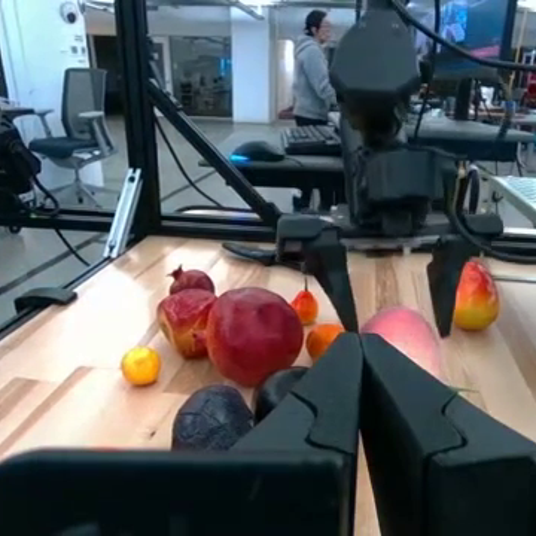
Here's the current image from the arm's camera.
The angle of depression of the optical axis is 22°.
